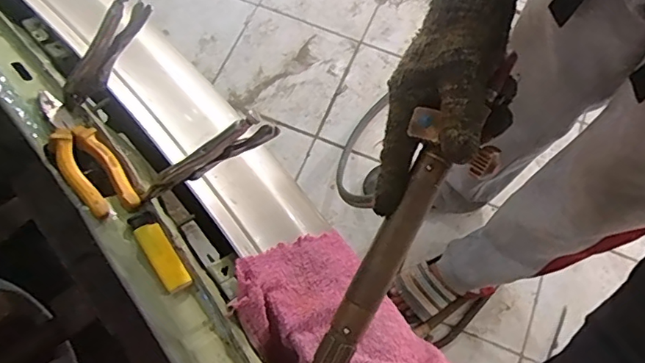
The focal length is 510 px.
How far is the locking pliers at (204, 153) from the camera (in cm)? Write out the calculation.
Edge pixels: (141, 199), (277, 126)
Real span parallel to the image plane ≈ 13.5 cm
Span in the image = √((277 − 141)² + (199 − 126)²) = 154 px
Depth = focal length × real span ÷ span in the image = 510 × 13.5 ÷ 154 = 44.7 cm
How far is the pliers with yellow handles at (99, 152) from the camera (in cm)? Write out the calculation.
Edge pixels: (42, 91), (128, 210)
Real span parallel to the image plane ≈ 14.1 cm
Span in the image = √((128 − 42)² + (210 − 91)²) = 147 px
Depth = focal length × real span ÷ span in the image = 510 × 14.1 ÷ 147 = 48.9 cm
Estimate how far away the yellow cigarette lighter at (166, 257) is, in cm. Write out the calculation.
Edge pixels: (143, 225), (181, 288)
Real span parallel to the image plane ≈ 6.6 cm
Span in the image = √((181 − 143)² + (288 − 225)²) = 74 px
Depth = focal length × real span ÷ span in the image = 510 × 6.6 ÷ 74 = 45.5 cm
